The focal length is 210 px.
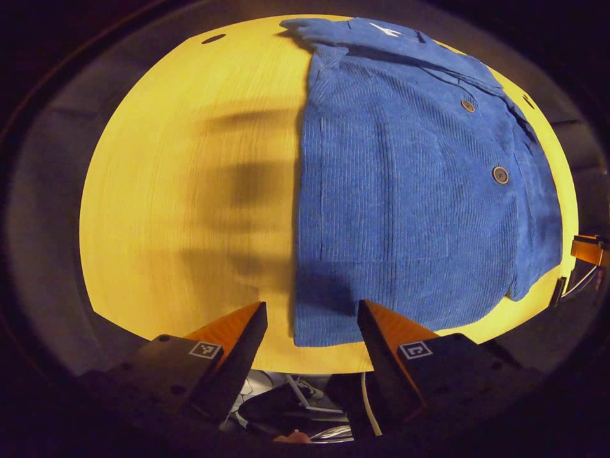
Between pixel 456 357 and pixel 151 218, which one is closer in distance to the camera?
pixel 456 357

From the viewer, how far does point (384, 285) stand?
0.156 meters

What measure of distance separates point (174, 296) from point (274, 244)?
134 millimetres

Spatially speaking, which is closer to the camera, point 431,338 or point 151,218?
point 431,338

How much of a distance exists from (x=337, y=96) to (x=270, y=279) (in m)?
0.208

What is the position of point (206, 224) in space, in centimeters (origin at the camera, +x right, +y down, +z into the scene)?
(-9.4, -0.6, 17.8)

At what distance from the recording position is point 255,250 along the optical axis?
171 millimetres

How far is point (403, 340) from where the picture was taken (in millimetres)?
81

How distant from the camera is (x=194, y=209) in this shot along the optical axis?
7.09 inches

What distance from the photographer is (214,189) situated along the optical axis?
0.178 metres

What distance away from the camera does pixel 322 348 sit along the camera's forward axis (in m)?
0.162

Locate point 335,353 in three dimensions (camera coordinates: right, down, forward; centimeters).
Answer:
(2.9, 13.6, 16.1)

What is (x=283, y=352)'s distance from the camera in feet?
0.543

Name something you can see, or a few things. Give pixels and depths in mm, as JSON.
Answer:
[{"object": "table", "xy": [171, 191], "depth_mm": 183}]

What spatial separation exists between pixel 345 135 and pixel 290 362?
0.836ft

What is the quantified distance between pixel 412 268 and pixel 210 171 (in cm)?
21.5

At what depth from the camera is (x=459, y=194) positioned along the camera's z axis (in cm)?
15.0
